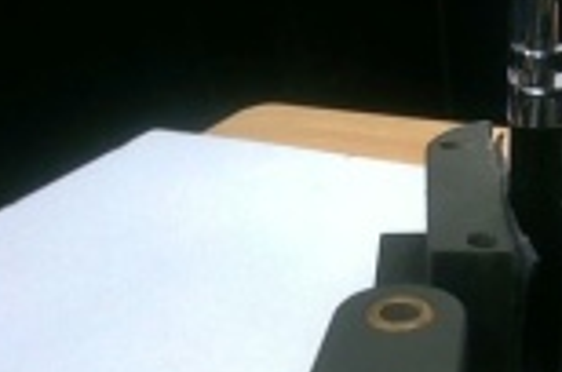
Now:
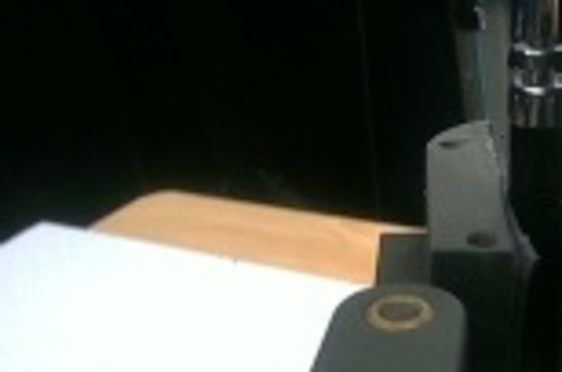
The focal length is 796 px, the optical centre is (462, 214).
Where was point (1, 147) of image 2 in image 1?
[90, 83]
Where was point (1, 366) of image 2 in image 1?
[134, 250]
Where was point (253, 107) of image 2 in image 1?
[327, 45]
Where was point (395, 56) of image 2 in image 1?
out of view
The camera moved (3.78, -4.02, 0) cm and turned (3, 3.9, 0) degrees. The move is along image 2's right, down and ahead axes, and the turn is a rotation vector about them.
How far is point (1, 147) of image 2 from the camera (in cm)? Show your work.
Match in image 1: (90, 83)
Lens distortion: small
Corrected for the turn = (90, 83) rotated by (-3, -3.9, 0) degrees = (25, 122)
Parallax in y = 122 - 147 = -25 px
Pixels from centre = 122 - 214 = -92 px
Depth = (focal length × move down - pixels from centre × move ahead) / parallax = (796 × (-4.02) - (-92) × 0) / (-25) = (-3199.92 - 0) / (-25) = -3199.92 / (-25) = 128.0 cm
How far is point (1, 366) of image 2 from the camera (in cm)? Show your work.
Match in image 1: (134, 250)
Lens distortion: small
Corrected for the turn = (134, 250) rotated by (-3, -3.9, 0) degrees = (67, 294)
Parallax in y = 294 - 366 = -72 px
Pixels from centre = 294 - 214 = 80 px
Depth = (focal length × move down - pixels from centre × move ahead) / parallax = (796 × (-4.02) - 80 × 0) / (-72) = (-3199.92 - 0) / (-72) = -3199.92 / (-72) = 44.4 cm
